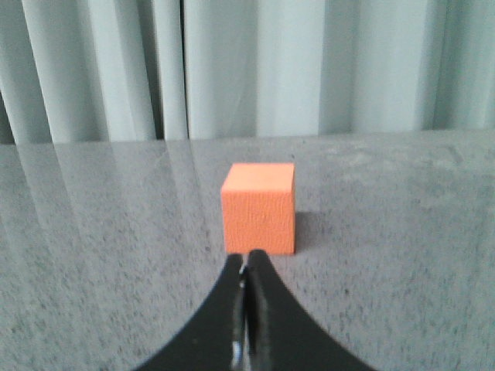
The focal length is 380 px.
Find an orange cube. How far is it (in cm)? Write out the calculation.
Position in the image: (258, 195)
Endpoints: (222, 208), (294, 208)
Apparent size = 294 - 222 = 72 px
Actual size ~ 6.0 cm
Depth = focal length * actual size / apparent size = 380 * 6.0 / 72 = 31.7 cm
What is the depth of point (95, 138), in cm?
74.0
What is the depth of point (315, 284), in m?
0.287
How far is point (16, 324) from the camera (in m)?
0.267
